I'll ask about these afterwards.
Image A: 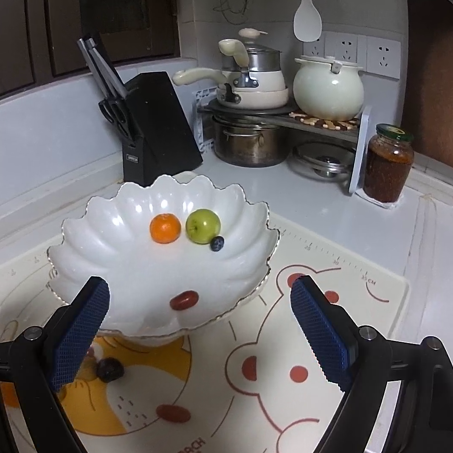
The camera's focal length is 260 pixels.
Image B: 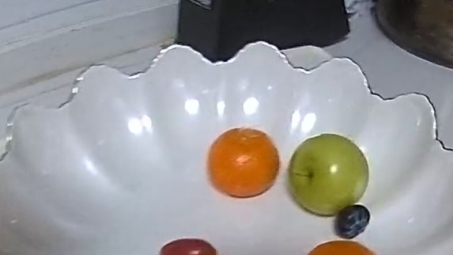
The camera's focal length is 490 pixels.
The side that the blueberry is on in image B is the right.
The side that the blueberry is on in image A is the left.
